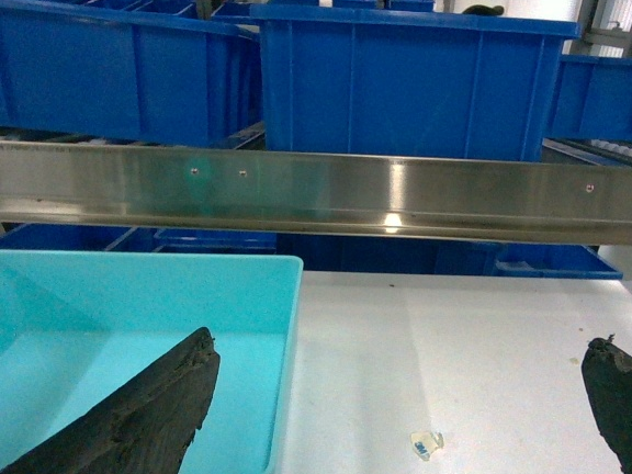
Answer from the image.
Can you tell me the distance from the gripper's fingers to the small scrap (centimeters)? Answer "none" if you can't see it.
32.1 cm.
